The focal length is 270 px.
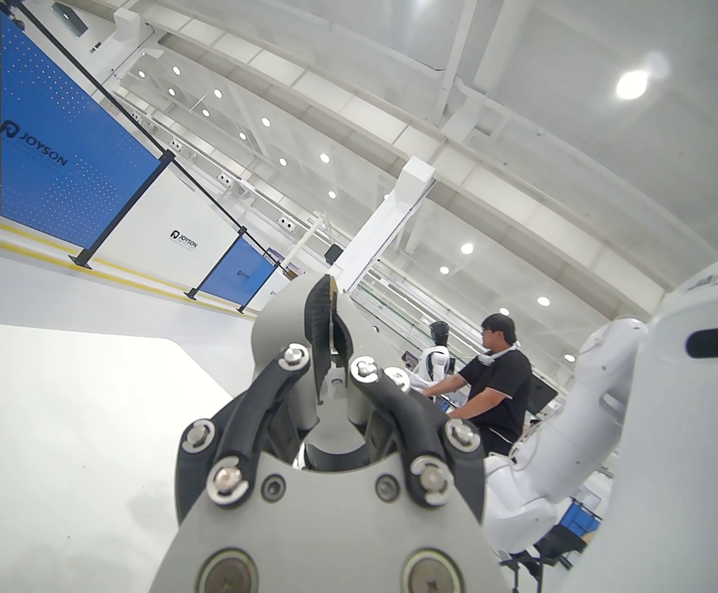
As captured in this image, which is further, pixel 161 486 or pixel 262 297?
pixel 262 297

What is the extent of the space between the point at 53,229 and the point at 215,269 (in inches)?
71.38

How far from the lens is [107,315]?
1708 mm

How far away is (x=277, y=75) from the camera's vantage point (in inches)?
171.51

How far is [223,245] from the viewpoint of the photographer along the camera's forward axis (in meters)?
3.332

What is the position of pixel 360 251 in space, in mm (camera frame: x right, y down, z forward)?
(305, -695, 3887)

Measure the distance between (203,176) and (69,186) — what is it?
5.071 meters

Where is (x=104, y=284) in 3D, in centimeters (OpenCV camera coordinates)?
(-181.8, -11.6, 199.2)

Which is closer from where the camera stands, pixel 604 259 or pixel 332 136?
pixel 604 259

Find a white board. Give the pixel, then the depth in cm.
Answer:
(184, 247), 284.8 cm

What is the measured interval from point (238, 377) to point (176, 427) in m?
2.123

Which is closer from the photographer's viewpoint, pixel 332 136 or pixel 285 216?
pixel 332 136

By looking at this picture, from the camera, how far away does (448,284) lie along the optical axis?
609.9 centimetres

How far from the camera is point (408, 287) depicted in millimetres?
6218

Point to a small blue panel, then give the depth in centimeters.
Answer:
(242, 276), 407.4 centimeters

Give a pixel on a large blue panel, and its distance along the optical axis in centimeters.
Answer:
[56,168], 151.1 centimeters

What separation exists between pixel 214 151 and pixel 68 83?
18.190 ft

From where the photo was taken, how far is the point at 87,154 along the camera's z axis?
1.611m

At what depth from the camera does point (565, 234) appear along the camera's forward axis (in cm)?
348.0

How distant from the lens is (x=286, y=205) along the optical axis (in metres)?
6.355
